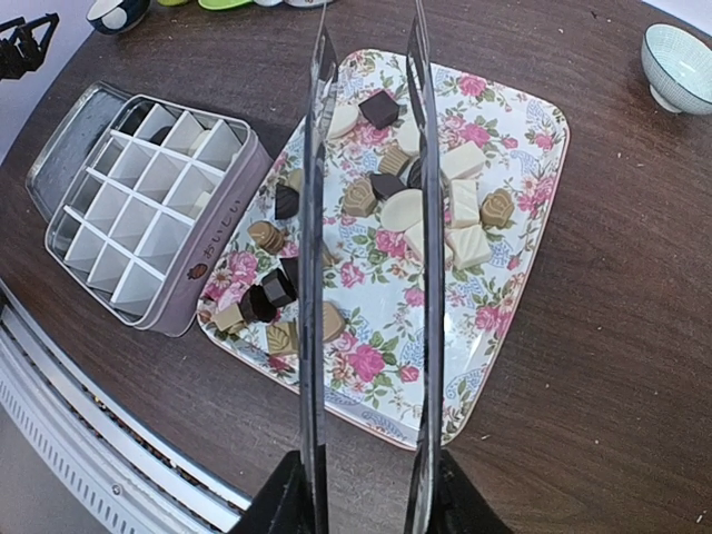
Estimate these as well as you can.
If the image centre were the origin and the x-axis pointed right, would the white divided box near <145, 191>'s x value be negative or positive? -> Negative.
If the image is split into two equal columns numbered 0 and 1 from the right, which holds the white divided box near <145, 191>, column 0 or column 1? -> Column 1.
